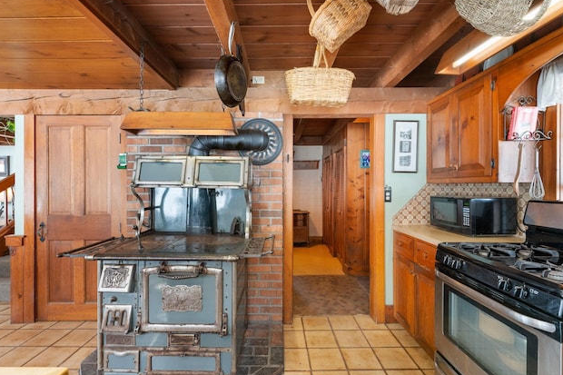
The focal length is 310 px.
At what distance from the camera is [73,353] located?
2.35 m

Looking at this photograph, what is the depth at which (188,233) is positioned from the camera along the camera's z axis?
2572 millimetres

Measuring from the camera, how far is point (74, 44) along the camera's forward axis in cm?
204

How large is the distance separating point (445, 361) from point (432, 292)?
0.49 m

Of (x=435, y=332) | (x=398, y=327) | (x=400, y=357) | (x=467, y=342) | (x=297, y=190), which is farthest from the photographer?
(x=297, y=190)

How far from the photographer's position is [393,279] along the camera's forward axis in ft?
9.52

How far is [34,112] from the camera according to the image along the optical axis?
2850 millimetres

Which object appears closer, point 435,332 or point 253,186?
point 435,332

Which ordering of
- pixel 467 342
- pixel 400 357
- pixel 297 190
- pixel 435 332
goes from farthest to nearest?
pixel 297 190 > pixel 400 357 > pixel 435 332 > pixel 467 342

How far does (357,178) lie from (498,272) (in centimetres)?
306

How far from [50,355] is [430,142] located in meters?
3.48

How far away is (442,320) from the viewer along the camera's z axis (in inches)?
71.4

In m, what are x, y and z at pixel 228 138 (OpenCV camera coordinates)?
(-0.43, -0.40, 2.55)

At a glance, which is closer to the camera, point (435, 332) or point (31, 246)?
point (435, 332)

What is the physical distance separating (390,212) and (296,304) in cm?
137

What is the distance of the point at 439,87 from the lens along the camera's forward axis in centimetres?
292

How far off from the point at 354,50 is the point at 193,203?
1764mm

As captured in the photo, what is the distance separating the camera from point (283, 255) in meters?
2.87

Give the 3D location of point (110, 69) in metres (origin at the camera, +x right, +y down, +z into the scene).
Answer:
(-1.32, -0.91, 2.41)

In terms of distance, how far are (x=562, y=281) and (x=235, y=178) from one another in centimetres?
180

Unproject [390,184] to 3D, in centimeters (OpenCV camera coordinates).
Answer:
(101, -3, 292)

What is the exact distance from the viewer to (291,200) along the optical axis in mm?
2912

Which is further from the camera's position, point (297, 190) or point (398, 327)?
point (297, 190)
